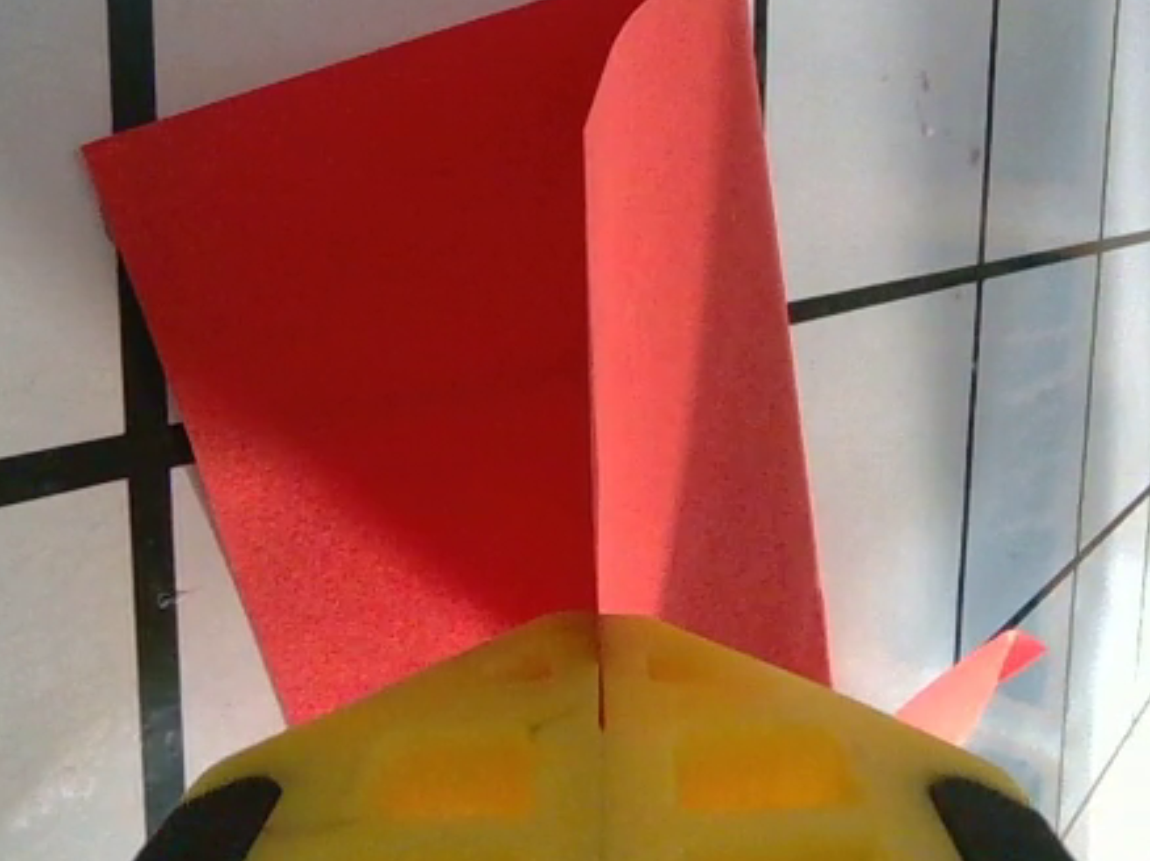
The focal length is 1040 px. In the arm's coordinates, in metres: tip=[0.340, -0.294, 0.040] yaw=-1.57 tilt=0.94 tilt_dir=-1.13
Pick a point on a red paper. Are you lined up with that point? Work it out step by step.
Red paper: pixel (421, 337)
Where the gripper would land, going straight down: (381, 588)
Gap right in the image ~ 0.005 m
Gap up in the image ~ 0.027 m
Image right, in the arm's axes = (cos(yaw), sin(yaw)) = (cos(-1.57), sin(-1.57)) = (0.001, -1.000)
Image up, in the arm's axes = (-sin(yaw), cos(yaw)) = (1.000, 0.001)
Move = gap right * image right + gap up * image up = 0.005 * (0.001, -1.000) + 0.027 * (1.000, 0.001) = (0.027, -0.005) m
Target = tip + move = (0.340, -0.294) + (0.027, -0.005) = (0.367, -0.299) m
Distance to move = sqrt(0.027**2 + (-0.005)**2) = 0.027 m
Lined up (within 0.02 m)? 0.027 >= 0.02, so no
